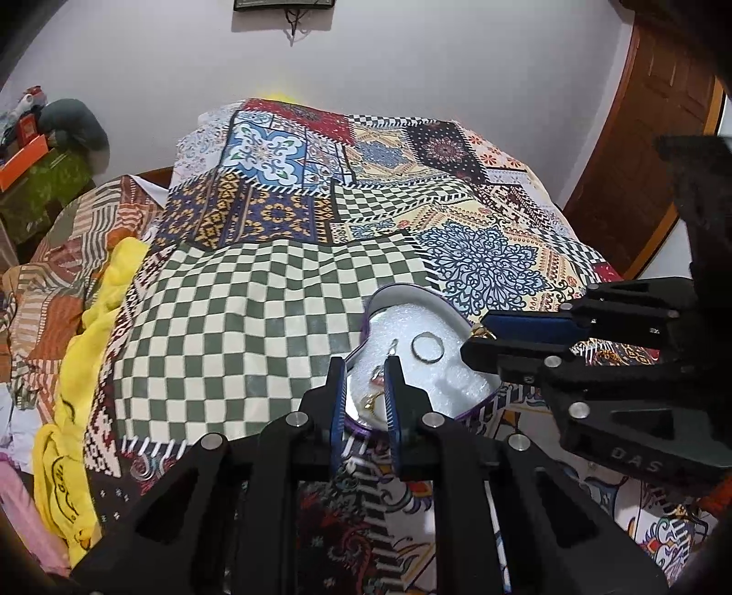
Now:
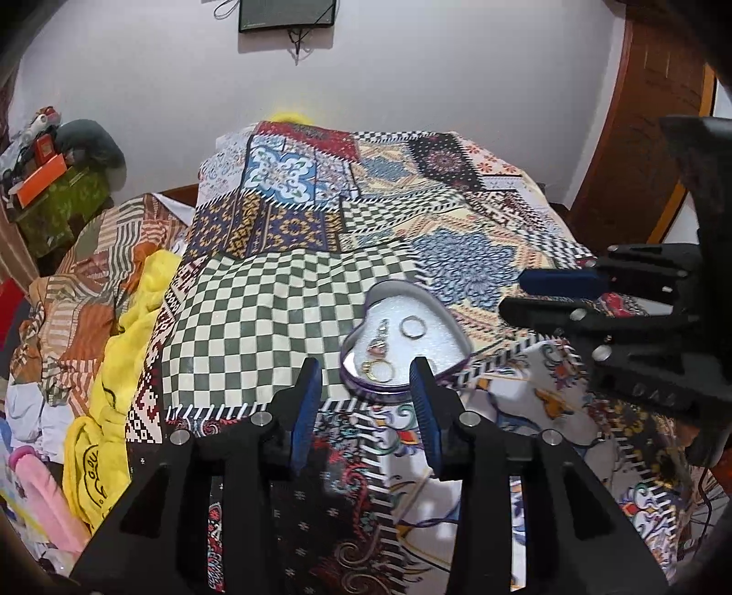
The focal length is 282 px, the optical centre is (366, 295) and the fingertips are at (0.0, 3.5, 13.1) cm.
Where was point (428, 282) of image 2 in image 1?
[441, 287]
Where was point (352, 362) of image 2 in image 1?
[350, 395]
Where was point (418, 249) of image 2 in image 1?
[427, 245]
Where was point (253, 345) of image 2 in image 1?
[219, 366]
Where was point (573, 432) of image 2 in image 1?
[604, 472]
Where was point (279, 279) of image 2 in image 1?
[255, 277]
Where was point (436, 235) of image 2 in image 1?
[446, 229]
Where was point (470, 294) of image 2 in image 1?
[489, 302]
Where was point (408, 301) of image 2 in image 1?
[419, 311]
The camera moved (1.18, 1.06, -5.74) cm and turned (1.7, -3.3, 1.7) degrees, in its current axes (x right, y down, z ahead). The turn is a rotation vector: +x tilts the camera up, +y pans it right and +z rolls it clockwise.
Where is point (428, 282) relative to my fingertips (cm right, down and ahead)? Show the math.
In image 1: (441, 287)
Lens distortion: small
With the camera's turn undone = (441, 287) rotated by (-1.7, 3.3, -1.7) degrees = (458, 293)
Disparity in x = 458 − 428 = 30 px
Pixels from centre = 458 − 366 = 92 px
Depth = (focal length × move right − pixels from centre × move ahead) ÷ disparity = (282 × 1.18 − 92 × (-5.74)) ÷ 30 = (332.76 − (-528.08)) ÷ 30 = 860.84 ÷ 30 = 28.7 cm
Right of the camera = (x − centre x) × depth ÷ focal length = (428 − 366) × 28.7 ÷ 282 = 6.3 cm
Down from the camera = (y − centre y) × depth ÷ focal length = (282 − 295) × 28.7 ÷ 282 = -1.3 cm
Offset = (right, down, depth) − fingertips = (6.3, -1.3, 28.7) − (0.0, 3.5, 13.1) = (6.3, -4.8, 15.6) cm
Is that point where the fingertips would close? no
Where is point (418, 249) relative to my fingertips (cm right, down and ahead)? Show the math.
In image 1: (427, 245)
Lens distortion: small
With the camera's turn undone = (427, 245) rotated by (-1.7, 3.3, -1.7) degrees = (442, 251)
Disparity in x = 442 − 418 = 24 px
Pixels from centre = 442 − 366 = 76 px
Depth = (focal length × move right − pixels from centre × move ahead) ÷ disparity = (282 × 1.18 − 76 × (-5.74)) ÷ 24 = (332.76 − (-436.24)) ÷ 24 = 769 ÷ 24 = 32.0 cm
Right of the camera = (x − centre x) × depth ÷ focal length = (418 − 366) × 32.0 ÷ 282 = 5.9 cm
Down from the camera = (y − centre y) × depth ÷ focal length = (249 − 295) × 32.0 ÷ 282 = -5.2 cm
Offset = (right, down, depth) − fingertips = (5.9, -5.2, 32.0) − (0.0, 3.5, 13.1) = (5.9, -8.7, 18.9) cm
Is that point where the fingertips would close? no
